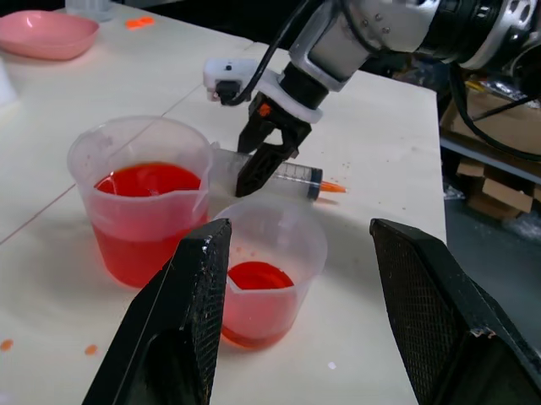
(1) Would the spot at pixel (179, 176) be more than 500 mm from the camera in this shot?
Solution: no
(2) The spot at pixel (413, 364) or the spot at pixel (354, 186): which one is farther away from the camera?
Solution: It's the spot at pixel (354, 186).
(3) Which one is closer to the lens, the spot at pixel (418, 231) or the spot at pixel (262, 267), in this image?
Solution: Going with the spot at pixel (418, 231).
